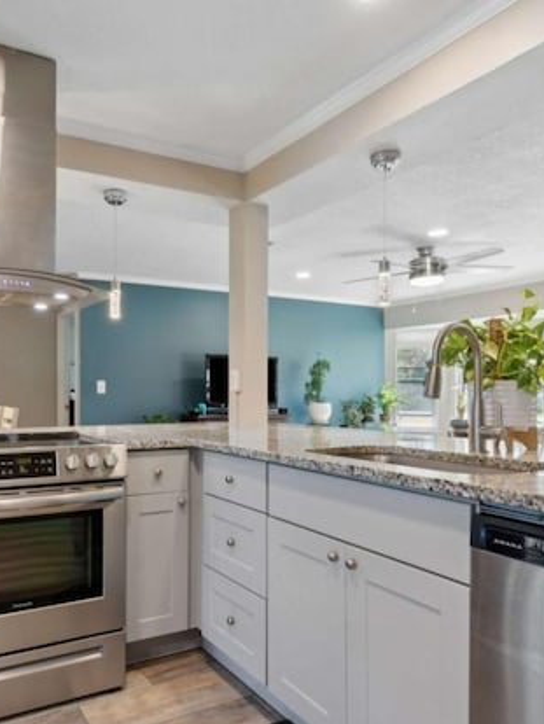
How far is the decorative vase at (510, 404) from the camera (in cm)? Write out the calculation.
Opposite edges: (483, 404), (537, 404)
Physical size ≈ 17.2 cm
Apparent size = 537 - 483 = 54 px
Focal length ≈ 560 px
Distance from the camera = focal length × physical size / apparent size = 560 × 17.2 / 54 = 178.4 cm
